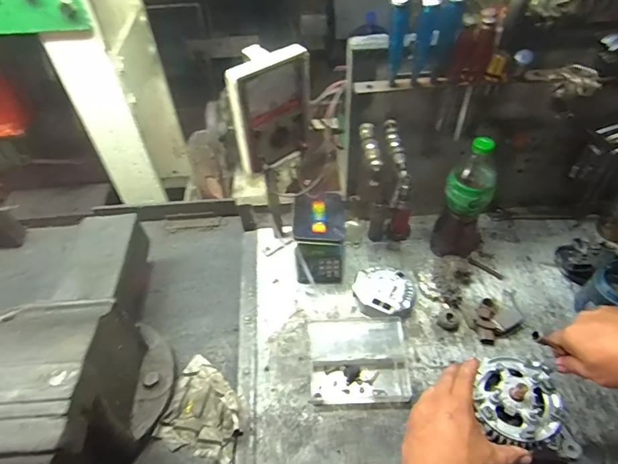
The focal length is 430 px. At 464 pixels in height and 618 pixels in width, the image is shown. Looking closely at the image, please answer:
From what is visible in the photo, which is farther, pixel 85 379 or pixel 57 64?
pixel 57 64

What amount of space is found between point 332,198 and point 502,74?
35.5 centimetres

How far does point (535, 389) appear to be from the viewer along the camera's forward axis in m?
0.562

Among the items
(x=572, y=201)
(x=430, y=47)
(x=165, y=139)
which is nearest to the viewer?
(x=430, y=47)

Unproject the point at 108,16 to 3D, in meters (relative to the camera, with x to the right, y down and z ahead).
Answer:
(-0.482, -0.519, 1.036)

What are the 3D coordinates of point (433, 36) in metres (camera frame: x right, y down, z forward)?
(0.179, -0.282, 0.620)

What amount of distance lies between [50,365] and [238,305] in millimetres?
377

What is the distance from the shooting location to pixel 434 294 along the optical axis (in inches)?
31.54

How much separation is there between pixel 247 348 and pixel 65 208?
85.2cm

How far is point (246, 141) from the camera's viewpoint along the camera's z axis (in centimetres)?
65.5

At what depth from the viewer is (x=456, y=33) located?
62.9cm

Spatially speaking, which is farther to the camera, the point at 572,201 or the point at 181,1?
the point at 181,1

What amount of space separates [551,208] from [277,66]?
71.0cm

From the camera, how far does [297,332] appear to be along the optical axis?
2.569 ft

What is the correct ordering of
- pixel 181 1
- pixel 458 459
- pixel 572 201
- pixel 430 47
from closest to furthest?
pixel 458 459
pixel 430 47
pixel 572 201
pixel 181 1

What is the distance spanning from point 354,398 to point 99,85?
784 mm

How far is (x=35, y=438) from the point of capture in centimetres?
44.7

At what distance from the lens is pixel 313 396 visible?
0.702 metres

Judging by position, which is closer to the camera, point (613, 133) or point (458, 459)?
point (458, 459)

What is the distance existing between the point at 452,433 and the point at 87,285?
0.598 meters

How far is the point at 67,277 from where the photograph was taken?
28.74 inches

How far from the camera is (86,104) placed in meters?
0.910

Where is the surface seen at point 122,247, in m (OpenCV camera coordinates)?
(-0.336, 0.027, 0.777)
